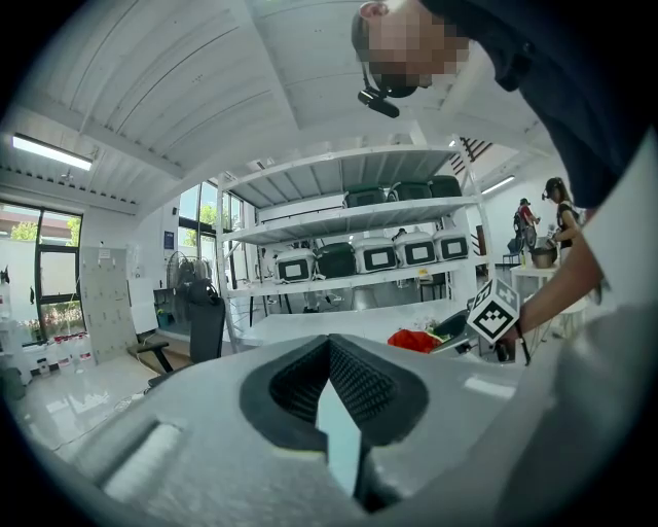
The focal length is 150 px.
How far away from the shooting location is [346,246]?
1.11m

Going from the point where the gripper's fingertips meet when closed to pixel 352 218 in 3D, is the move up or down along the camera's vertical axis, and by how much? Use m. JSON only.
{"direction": "up", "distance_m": 0.350}

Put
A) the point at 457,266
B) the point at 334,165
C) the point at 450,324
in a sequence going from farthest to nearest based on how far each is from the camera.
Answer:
the point at 334,165
the point at 457,266
the point at 450,324

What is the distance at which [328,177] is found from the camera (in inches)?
48.38

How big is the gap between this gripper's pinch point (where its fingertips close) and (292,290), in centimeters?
87.9

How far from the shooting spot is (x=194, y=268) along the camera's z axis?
340.1 cm

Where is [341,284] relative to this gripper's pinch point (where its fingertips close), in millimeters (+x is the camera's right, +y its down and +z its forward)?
(83, 97, 797)

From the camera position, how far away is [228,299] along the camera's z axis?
102.2cm

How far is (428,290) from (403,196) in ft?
5.42

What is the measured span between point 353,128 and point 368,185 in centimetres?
108.3

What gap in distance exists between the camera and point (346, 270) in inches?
42.91

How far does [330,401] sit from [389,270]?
0.86m

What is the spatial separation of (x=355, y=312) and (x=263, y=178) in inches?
55.33

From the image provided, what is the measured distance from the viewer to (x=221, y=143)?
59.08 inches

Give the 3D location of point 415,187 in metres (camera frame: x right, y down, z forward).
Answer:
(0.632, -0.506, 0.949)

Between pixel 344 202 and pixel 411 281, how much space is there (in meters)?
3.77

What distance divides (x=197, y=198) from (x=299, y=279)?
5.35 meters

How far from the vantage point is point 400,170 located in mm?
1188

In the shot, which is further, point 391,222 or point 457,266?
point 391,222

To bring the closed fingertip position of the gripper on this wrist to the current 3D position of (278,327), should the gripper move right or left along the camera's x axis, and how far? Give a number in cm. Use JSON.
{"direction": "left", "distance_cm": 41.3}

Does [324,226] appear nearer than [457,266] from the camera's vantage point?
No

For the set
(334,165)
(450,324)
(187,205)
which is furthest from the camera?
(187,205)

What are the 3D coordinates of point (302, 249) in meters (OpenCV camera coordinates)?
(-0.174, -0.071, 1.117)

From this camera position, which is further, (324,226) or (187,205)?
(187,205)

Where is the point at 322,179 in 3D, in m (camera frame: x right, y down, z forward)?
(-0.037, -0.691, 1.252)

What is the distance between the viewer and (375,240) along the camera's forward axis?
42.08 inches

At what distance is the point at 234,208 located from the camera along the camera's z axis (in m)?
5.98
